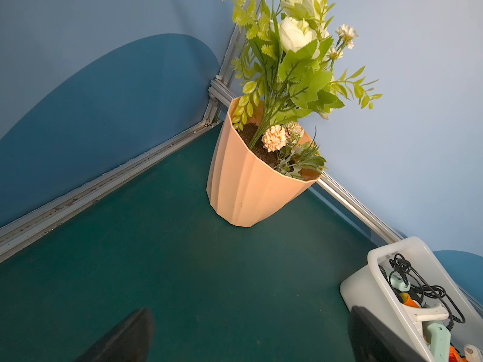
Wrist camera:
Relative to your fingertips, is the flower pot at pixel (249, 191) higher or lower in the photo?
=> Higher
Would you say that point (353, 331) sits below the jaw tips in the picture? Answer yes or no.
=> Yes
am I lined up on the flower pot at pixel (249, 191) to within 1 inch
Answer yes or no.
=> No
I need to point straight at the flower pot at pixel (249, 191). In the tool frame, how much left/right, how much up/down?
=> Left 0.5 cm and down 5.4 cm
